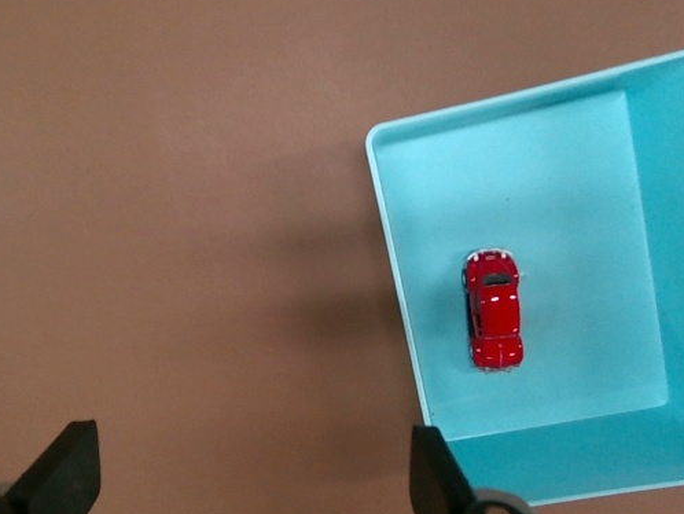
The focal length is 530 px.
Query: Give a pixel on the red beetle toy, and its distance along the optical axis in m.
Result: (492,309), 0.459m
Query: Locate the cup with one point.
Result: I can't see the cup here.
